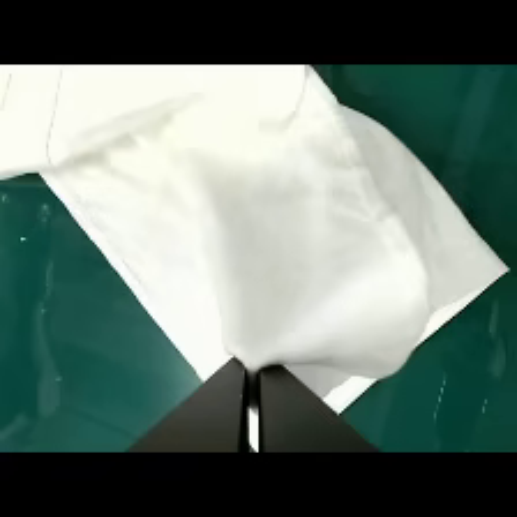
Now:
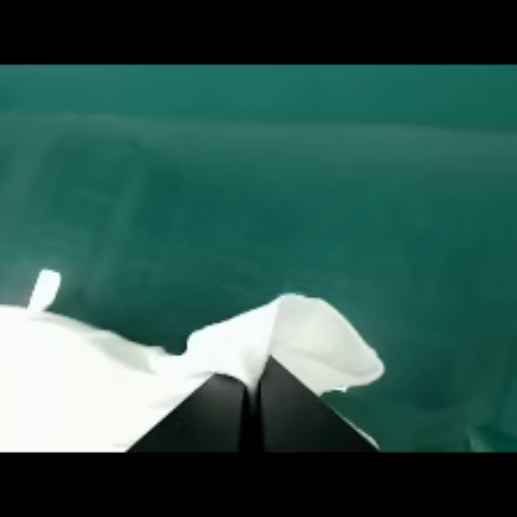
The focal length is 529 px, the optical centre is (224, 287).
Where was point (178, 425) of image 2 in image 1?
on the gripper
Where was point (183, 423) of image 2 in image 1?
on the gripper
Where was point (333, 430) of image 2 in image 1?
on the gripper
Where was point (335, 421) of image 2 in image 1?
on the gripper
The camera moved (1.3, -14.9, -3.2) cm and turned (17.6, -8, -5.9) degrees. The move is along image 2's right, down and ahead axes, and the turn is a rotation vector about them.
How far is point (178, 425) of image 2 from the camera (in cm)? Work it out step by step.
Same point in image 1: it moves with the camera, so can't triangulate
Depth ≈ 11.5 cm
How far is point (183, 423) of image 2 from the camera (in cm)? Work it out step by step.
Same point in image 1: it moves with the camera, so can't triangulate
Depth ≈ 11.6 cm
